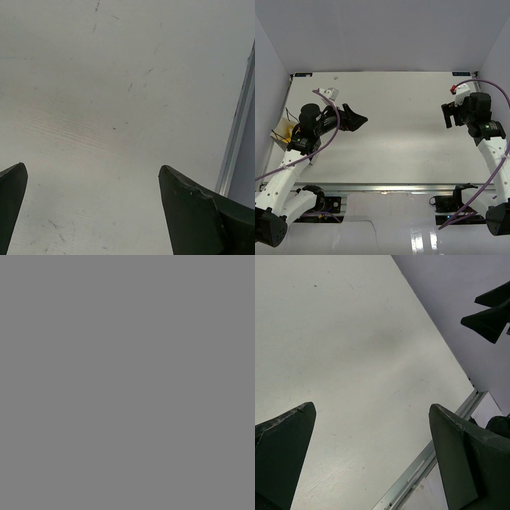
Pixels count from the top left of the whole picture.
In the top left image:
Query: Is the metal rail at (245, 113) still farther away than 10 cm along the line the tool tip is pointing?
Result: Yes
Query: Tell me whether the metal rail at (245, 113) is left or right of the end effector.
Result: Right
